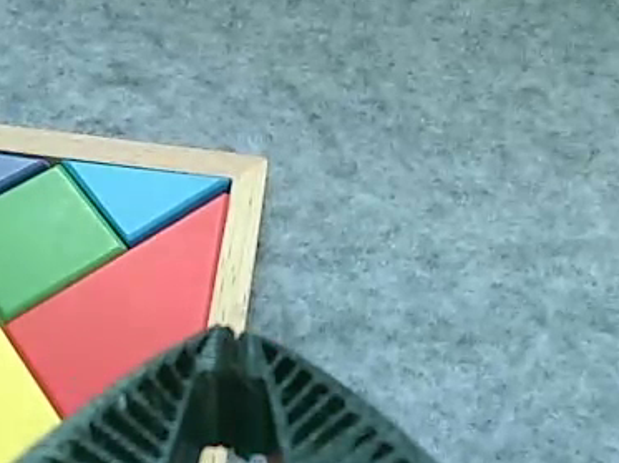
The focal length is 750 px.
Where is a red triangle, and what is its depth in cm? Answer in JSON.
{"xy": [120, 316], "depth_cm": 18.5}
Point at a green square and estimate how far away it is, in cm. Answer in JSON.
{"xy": [38, 236], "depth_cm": 19.5}
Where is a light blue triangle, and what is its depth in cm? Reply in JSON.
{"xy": [141, 199], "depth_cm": 20.4}
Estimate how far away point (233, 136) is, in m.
0.231
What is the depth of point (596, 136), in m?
0.240
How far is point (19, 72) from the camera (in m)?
0.240
